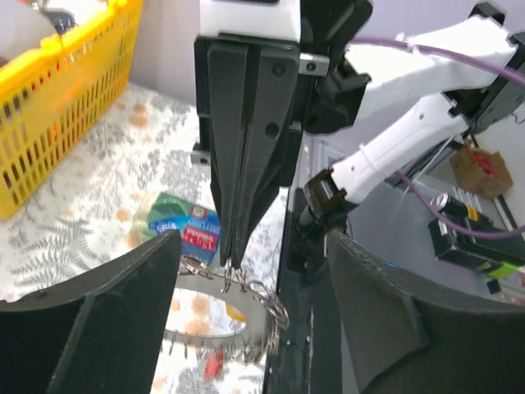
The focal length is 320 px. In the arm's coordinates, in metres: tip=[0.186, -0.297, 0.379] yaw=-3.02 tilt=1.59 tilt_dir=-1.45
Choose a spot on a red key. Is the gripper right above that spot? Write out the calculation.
Red key: pixel (212, 366)
Where the gripper would land: (223, 290)
Gap right in the picture ≈ 0.058 m (as if seen from straight overhead; perspective puts the point's pixel left of the landing spot)
Gap up in the picture ≈ 0.029 m (as if seen from straight overhead; perspective puts the point's pixel below the landing spot)
Picture right, in the arm's axes = (cos(yaw), sin(yaw)) = (cos(-3.02), sin(-3.02)) = (-0.993, -0.121)
Picture up, in the arm's axes = (-sin(yaw), cos(yaw)) = (0.121, -0.993)
Move = gap right * picture right + gap up * picture up = 0.058 * (-0.993, -0.121) + 0.029 * (0.121, -0.993) = (-0.054, -0.036) m
Goal = tip + move = (0.186, -0.297) + (-0.054, -0.036) = (0.132, -0.333) m
Distance to move = sqrt((-0.054)^2 + (-0.036)^2) = 0.065 m
Lined up (within 0.02 m)? 0.065 >= 0.02, so no
